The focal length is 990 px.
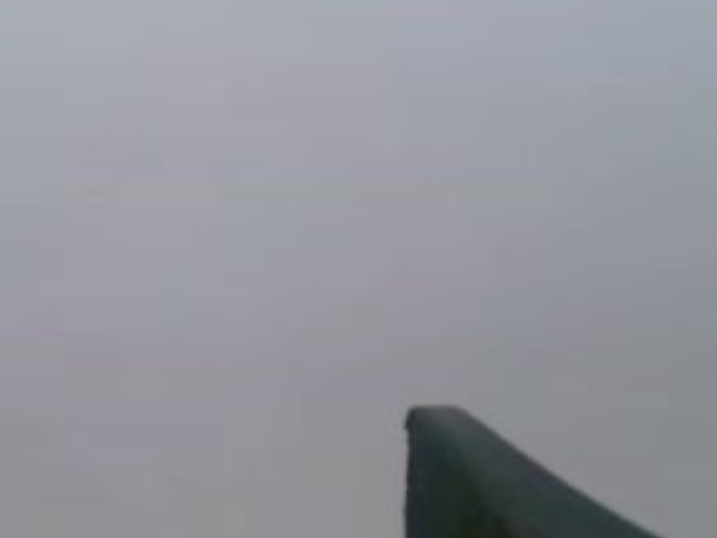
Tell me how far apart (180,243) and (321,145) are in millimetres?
77

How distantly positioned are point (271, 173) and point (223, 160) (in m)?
0.022

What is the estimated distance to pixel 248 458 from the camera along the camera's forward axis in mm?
460

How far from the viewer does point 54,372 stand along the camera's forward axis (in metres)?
0.449

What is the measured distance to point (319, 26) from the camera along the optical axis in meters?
0.416

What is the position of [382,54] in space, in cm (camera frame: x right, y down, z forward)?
(0.9, -9.2, 42.4)

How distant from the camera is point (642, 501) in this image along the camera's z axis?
46.7 cm

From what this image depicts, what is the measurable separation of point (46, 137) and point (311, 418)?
0.175 meters

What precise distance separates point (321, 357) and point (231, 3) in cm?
16.2

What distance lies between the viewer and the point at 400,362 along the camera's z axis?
1.480 feet

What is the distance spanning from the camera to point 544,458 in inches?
18.20

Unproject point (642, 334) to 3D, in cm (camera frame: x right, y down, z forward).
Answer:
(12.4, 2.9, 45.1)

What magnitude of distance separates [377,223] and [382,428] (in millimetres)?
95

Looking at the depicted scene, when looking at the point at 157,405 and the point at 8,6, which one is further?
the point at 157,405

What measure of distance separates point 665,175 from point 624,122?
29 millimetres

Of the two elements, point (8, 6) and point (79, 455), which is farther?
point (79, 455)

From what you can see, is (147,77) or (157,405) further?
(157,405)

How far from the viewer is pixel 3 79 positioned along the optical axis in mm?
407

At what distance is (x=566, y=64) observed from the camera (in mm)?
436

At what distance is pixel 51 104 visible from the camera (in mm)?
413

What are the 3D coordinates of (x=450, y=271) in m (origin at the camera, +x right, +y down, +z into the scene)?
(0.040, 0.001, 0.444)
